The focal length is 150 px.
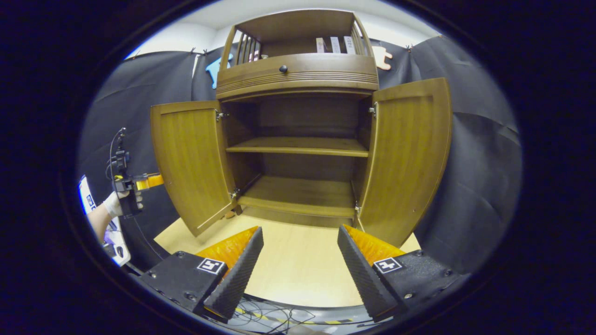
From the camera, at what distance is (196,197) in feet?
1.384

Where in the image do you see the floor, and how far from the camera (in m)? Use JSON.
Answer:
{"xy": [298, 260], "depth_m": 0.436}

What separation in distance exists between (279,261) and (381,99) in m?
0.652

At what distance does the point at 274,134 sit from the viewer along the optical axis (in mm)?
749

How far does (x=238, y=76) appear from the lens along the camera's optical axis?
1.254ft

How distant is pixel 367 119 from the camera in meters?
0.452

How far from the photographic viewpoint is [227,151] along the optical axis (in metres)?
0.529

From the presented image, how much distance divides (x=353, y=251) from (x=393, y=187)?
25.0 cm

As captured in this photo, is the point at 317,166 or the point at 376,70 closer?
the point at 376,70

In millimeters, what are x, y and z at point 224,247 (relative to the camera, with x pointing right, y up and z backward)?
(-61, -71, -96)

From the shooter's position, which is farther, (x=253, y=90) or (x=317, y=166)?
(x=317, y=166)

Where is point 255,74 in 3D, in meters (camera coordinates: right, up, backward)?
(-0.145, 0.365, -0.376)

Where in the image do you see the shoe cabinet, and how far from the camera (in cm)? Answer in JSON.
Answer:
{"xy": [298, 79], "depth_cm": 36.4}

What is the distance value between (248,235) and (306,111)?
26.86 inches

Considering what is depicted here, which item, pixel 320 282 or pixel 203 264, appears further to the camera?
pixel 320 282

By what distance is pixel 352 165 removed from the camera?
74.7 centimetres

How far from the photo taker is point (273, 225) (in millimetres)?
619

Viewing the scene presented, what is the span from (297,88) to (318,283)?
0.681 meters

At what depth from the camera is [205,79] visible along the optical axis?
0.710 m
